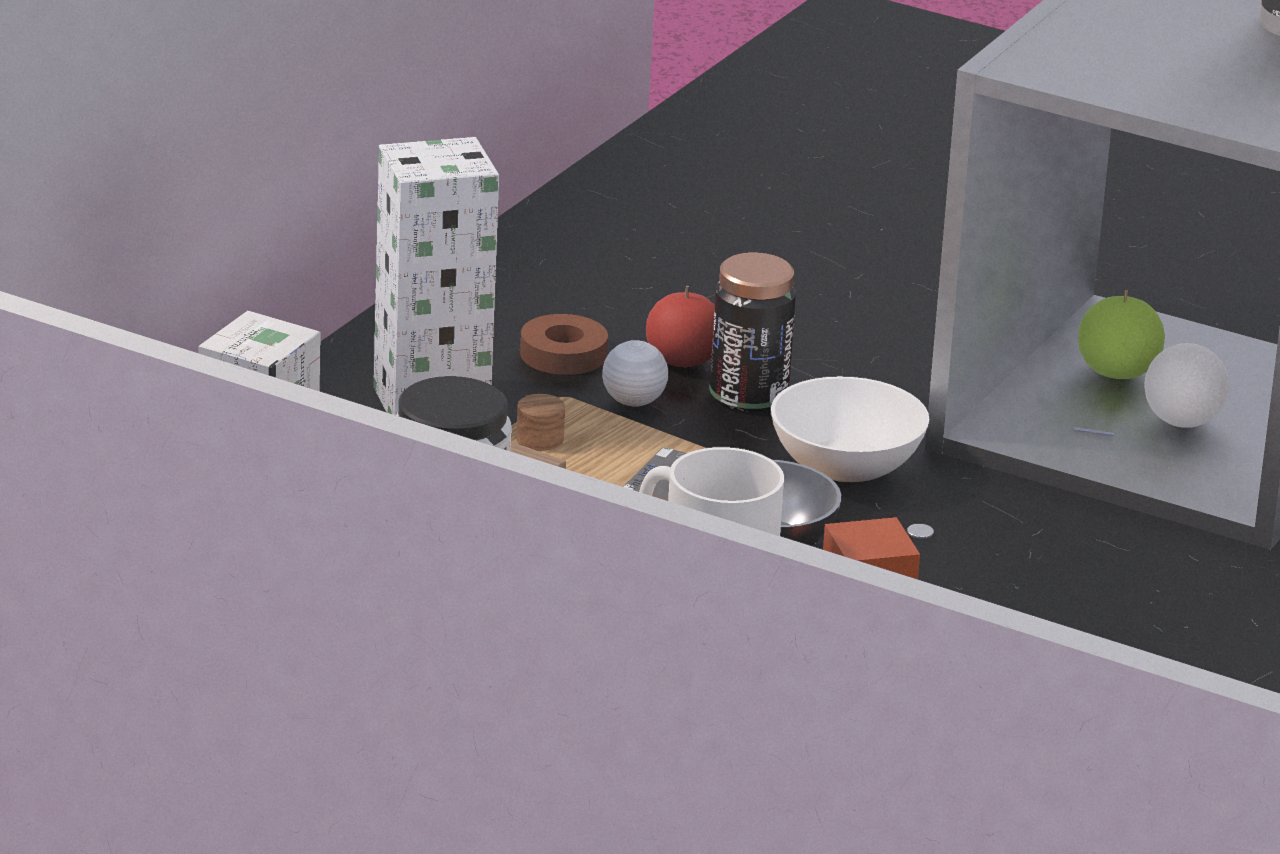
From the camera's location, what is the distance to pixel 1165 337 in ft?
12.81

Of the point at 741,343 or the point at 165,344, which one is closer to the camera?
the point at 165,344

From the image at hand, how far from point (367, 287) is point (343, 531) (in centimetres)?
140.1

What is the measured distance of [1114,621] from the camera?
3523 millimetres

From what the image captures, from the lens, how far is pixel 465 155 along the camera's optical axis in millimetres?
3681

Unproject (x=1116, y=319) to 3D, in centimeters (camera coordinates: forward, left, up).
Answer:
(379.9, -38.2, 8.6)

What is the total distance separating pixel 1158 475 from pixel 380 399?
618 mm

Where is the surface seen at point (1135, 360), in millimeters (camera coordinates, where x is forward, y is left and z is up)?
(3801, -397, 53)

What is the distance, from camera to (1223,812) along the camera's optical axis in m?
2.69

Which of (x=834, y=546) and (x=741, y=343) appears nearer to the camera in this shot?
(x=834, y=546)

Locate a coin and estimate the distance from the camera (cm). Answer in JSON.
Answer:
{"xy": [920, 531], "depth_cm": 362.5}

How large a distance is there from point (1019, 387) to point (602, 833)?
3.231ft

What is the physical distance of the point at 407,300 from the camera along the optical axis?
3684mm

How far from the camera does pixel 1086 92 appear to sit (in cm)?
356.6

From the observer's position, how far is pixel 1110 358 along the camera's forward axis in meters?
3.80

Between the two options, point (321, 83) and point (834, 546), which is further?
point (321, 83)

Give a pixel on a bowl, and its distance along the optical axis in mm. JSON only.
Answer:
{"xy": [849, 426], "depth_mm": 3746}

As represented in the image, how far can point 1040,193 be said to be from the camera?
12.414 ft

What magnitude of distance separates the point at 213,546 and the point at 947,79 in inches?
60.72
